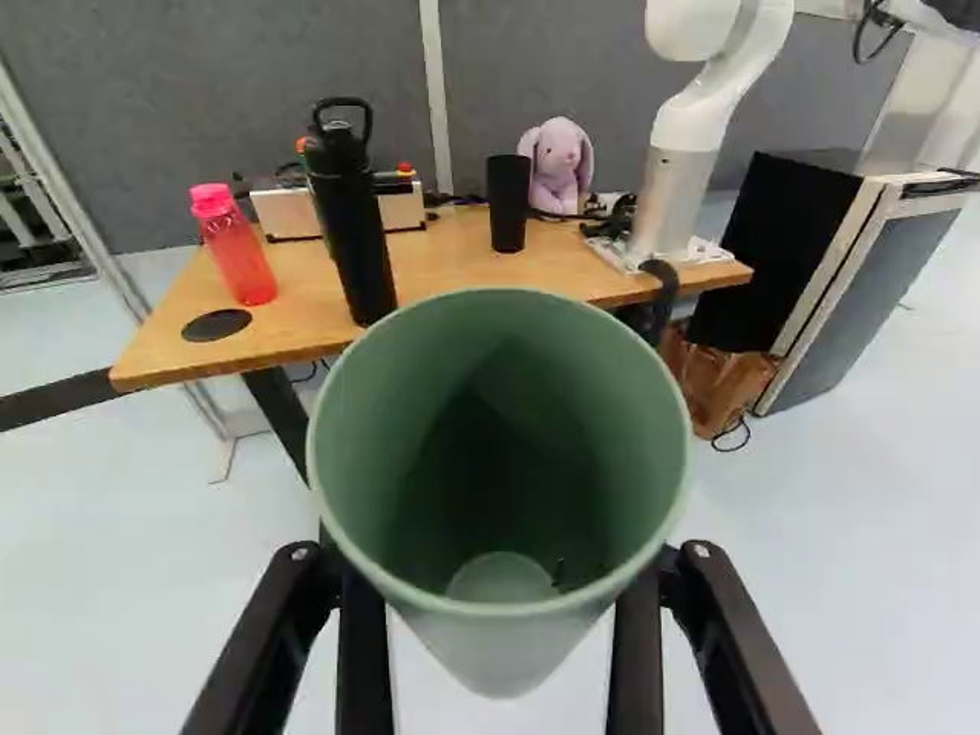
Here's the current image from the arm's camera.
I need to know which is nearer the camera, the green cup located at column 498, row 443 or the black cup located at column 509, row 172. -> The green cup.
I need to know which is nearer the camera, the pink bottle located at column 225, row 230 or the black bottle located at column 334, row 153. -> The black bottle.
Could you tell me how far apart the black cup located at column 509, row 172 and the purple plush rabbit located at column 556, row 146 really are? -> Around 0.250 meters.
Next, the distance between the green cup located at column 498, row 443 and the pink bottle located at column 225, row 230. -> Around 0.571 meters.
I'm about to grab the pink bottle located at column 225, row 230. How wide is it? -> Around 0.062 meters.
